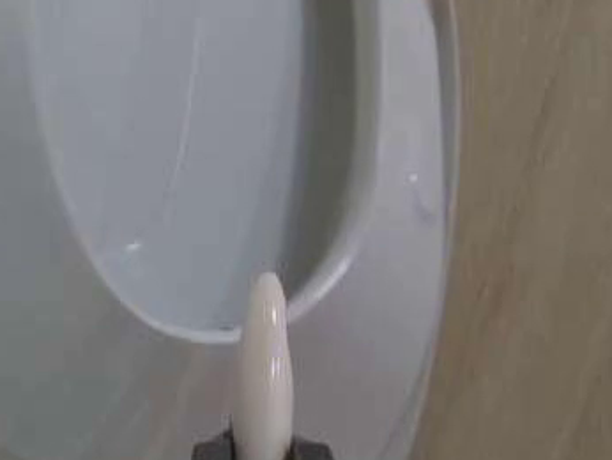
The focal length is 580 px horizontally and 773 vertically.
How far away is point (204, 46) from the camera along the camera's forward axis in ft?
1.026

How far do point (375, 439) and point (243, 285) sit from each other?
10.1cm

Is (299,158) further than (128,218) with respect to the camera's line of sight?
Yes

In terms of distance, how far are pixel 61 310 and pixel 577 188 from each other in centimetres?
59.3

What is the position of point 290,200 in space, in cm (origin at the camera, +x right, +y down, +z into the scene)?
(-1.2, -1.3, 36.4)

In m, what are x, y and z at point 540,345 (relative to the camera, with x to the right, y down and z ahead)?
(0.235, 0.090, 0.612)

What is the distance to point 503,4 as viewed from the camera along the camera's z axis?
806 millimetres

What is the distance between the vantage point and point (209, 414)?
25.4cm

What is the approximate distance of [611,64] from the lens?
27.01 inches

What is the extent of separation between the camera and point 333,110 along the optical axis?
36.3 centimetres

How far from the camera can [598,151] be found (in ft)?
2.155

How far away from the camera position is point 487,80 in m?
0.775

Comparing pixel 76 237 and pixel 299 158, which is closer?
pixel 76 237

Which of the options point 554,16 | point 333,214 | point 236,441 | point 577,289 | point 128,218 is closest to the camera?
point 236,441

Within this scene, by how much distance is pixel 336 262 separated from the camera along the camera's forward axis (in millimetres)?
297

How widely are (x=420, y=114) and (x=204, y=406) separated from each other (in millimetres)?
194
